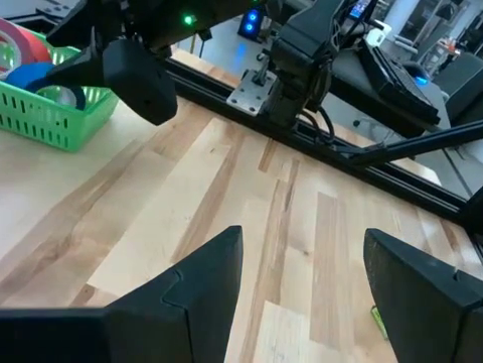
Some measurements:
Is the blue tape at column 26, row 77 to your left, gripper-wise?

yep

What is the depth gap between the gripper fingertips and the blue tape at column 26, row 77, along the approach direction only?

203 mm

